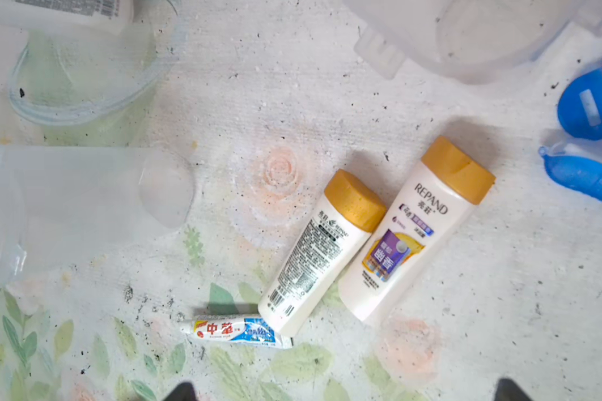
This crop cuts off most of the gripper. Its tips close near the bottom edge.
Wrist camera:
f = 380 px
Q: Which way should the end effector shift to line up with the small white toothpaste tube near (249, 330), left or right?
A: left
Q: Do you know how far the fingertips are from the bottle near (347, 214) in mm? Write numbers in words.
A: one hundred fifty-nine millimetres
Q: Advance the TCP 400 millimetres along its approach direction: would it remain short of the small white toothpaste tube near (249, 330)?
A: no
